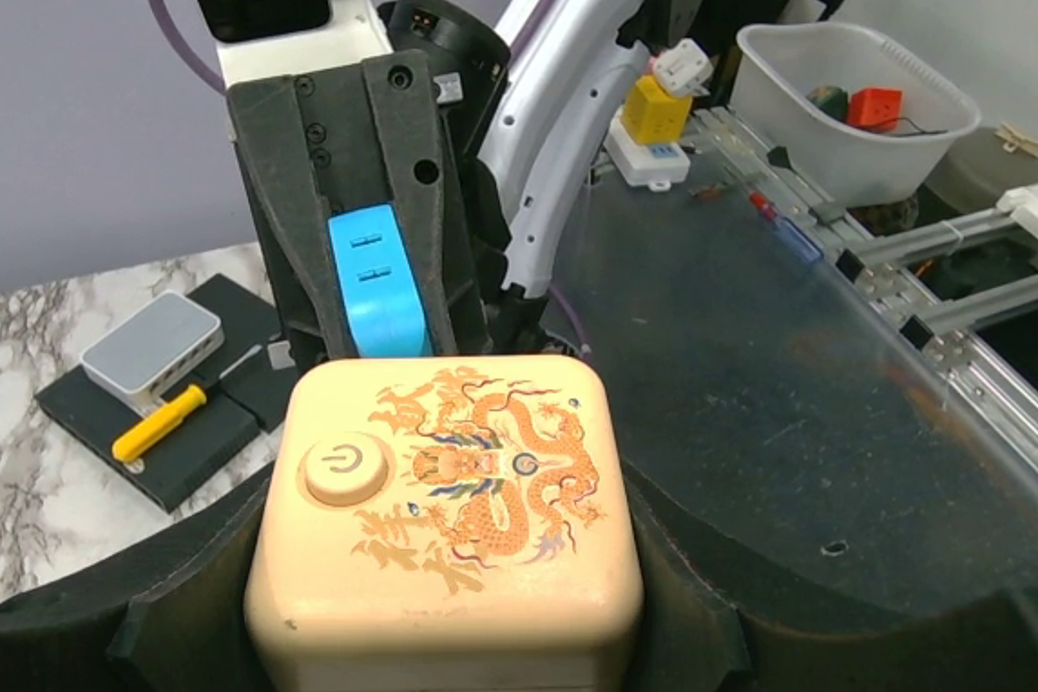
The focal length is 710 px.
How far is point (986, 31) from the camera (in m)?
2.070
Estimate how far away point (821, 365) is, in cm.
73.6
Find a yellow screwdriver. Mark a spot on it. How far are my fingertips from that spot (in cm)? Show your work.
Where the fingertips would meet: pixel (455, 470), depth ~ 14.9 cm
Yellow screwdriver: pixel (165, 421), depth ~ 57.1 cm
Forward = object depth - fingertip depth = 57.1 - 14.9 = 42.2 cm
Right of the fingertips ~ -25.4 cm
Down from the fingertips ~ 1.4 cm
Total distance = sqrt(forward**2 + right**2 + down**2) = sqrt(42.2**2 + (-25.4)**2 + 1.4**2) = 49.3 cm
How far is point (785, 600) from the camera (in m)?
0.074
